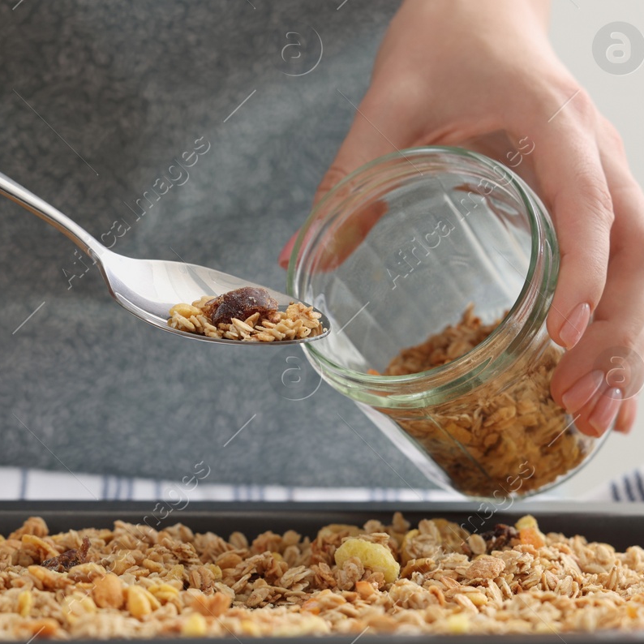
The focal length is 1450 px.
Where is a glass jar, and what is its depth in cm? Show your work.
Position in the image: (431, 286)
Edges: (379, 159), (519, 494)
Size in pixels = √((519 - 379)² + (494 - 159)²) = 363 px
Real size ≈ 9.9 cm
Distance = focal length · real size / size in pixels = 1450 · 9.9 / 363 = 39.5 cm
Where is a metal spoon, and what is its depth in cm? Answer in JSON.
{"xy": [119, 268], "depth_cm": 40.7}
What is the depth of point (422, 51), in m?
0.421
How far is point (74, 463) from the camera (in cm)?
53.3
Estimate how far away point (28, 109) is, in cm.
49.7
